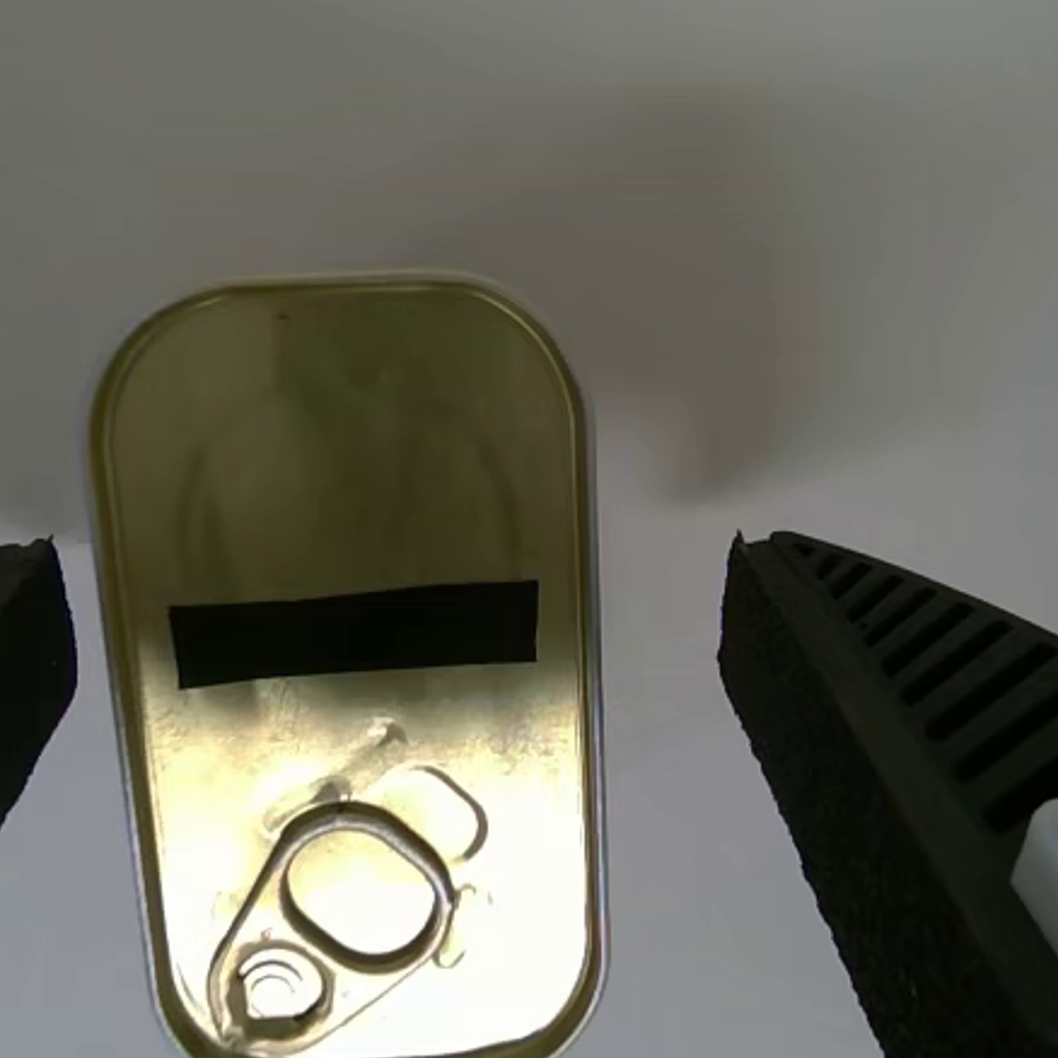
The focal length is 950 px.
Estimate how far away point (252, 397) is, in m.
0.107
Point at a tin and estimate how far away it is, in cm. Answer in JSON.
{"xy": [344, 481], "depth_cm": 10.9}
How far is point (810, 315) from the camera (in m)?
0.156
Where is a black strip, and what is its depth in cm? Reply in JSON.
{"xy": [481, 624], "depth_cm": 11.3}
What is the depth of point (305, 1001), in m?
0.119
